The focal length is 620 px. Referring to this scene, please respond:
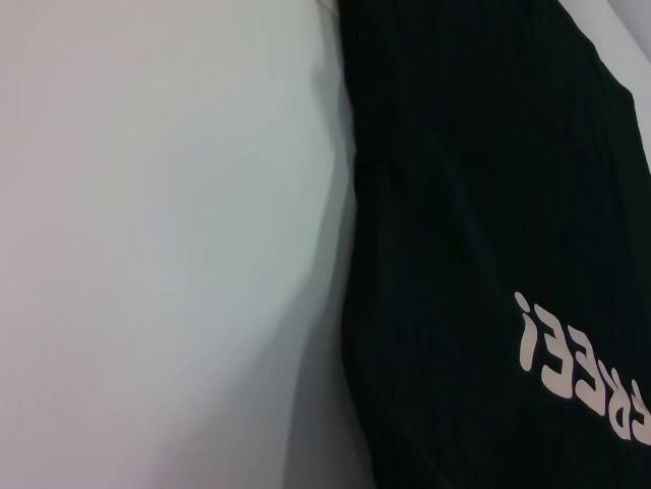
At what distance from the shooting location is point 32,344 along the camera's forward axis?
0.15 meters

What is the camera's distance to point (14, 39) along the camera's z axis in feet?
0.60

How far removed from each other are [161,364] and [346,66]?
0.19m

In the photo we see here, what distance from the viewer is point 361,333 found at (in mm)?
237

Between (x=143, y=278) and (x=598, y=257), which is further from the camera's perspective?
(x=598, y=257)

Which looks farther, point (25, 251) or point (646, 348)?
point (646, 348)

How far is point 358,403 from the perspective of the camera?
0.23m

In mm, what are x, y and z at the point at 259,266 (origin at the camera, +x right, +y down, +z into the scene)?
(-21, 6, 222)

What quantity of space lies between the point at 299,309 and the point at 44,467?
10.4cm

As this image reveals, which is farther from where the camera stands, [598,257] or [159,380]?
[598,257]

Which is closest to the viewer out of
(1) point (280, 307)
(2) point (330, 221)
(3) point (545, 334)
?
(1) point (280, 307)

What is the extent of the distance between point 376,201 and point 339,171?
23 mm

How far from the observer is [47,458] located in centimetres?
14.8

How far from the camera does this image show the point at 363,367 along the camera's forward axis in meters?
0.23

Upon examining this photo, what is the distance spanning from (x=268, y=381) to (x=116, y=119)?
9.8cm

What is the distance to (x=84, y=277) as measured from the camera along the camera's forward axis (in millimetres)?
172

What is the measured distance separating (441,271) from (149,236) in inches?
5.88

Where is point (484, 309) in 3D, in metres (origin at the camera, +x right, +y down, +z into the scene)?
(0.082, 0.030, 0.305)

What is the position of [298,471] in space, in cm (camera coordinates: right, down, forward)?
(-0.6, 7.2, 20.0)

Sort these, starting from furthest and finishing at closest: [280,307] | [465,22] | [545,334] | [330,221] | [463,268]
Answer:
[465,22]
[545,334]
[463,268]
[330,221]
[280,307]

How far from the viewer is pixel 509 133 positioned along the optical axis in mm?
433

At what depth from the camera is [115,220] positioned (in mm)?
186

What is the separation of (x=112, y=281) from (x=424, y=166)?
0.546ft
